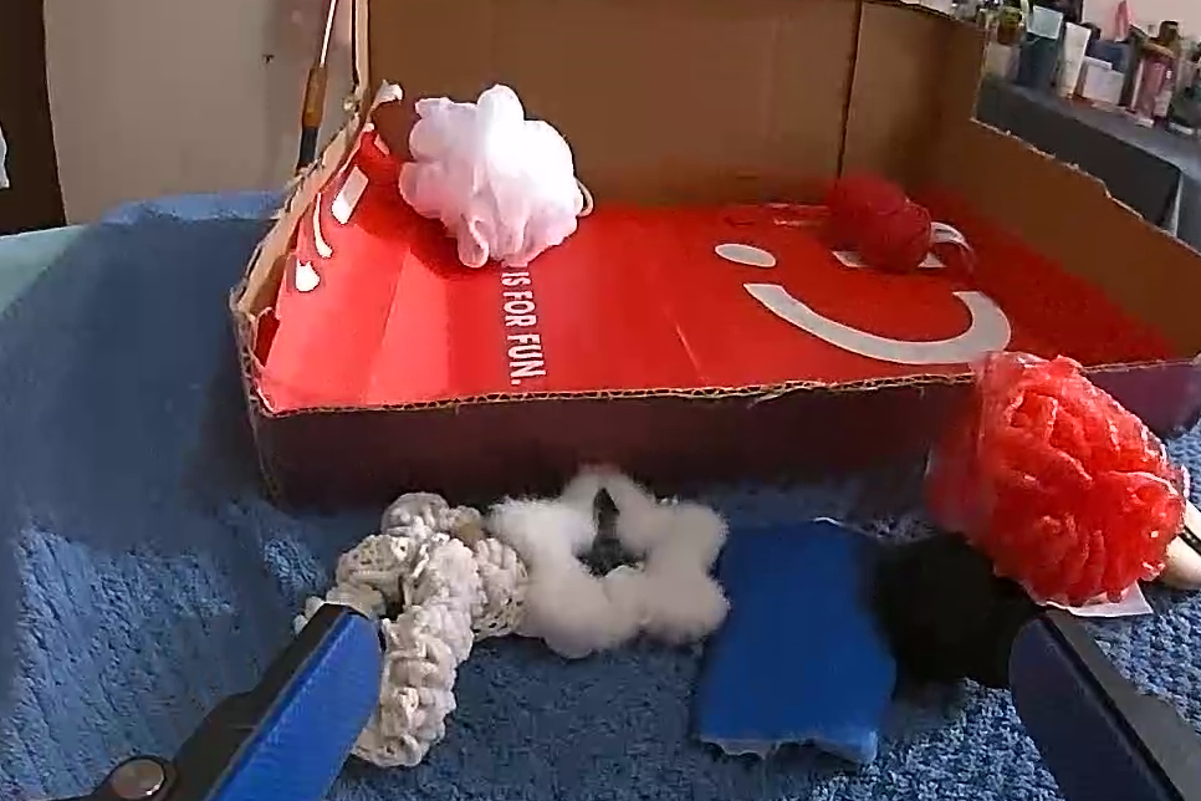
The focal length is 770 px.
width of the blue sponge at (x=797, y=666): 1.6 in
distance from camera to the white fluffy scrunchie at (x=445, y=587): 6.1 in
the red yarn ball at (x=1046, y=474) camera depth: 6.5 in
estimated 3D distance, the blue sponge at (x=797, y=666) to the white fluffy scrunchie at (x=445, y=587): 3.2 in
